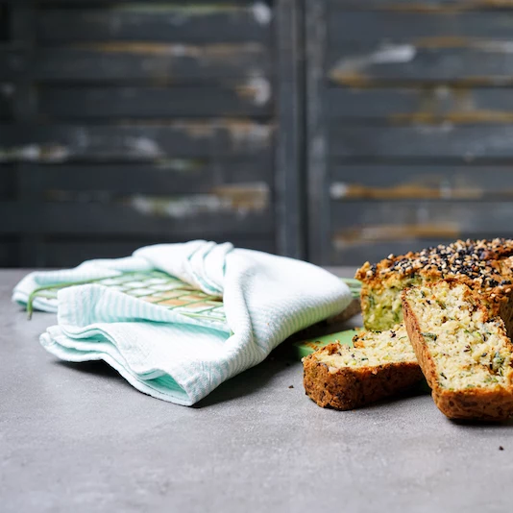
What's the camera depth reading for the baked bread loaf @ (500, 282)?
about 1.056 meters
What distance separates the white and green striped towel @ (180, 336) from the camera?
about 1.048 meters
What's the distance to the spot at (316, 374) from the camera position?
about 0.935 meters
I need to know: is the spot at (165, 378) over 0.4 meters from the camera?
yes
